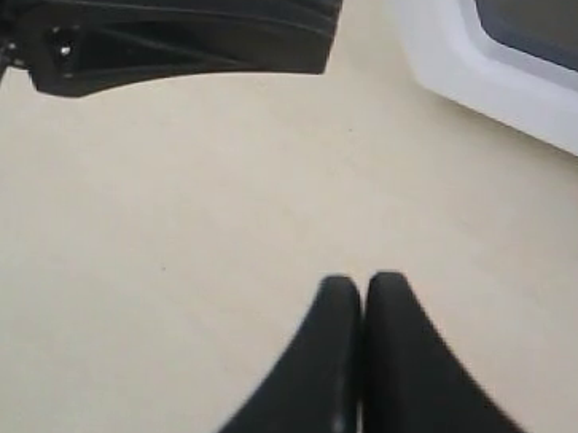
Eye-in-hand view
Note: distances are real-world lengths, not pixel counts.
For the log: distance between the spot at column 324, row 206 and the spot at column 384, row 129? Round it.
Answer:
6 centimetres
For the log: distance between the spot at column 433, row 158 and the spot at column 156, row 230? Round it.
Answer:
18 centimetres
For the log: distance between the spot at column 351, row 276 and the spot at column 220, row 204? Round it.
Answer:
11 centimetres
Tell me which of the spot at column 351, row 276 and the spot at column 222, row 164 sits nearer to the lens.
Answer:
the spot at column 351, row 276
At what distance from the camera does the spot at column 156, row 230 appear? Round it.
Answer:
51 centimetres
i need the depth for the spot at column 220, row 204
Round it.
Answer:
50 centimetres
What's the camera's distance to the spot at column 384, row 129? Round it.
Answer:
49 centimetres
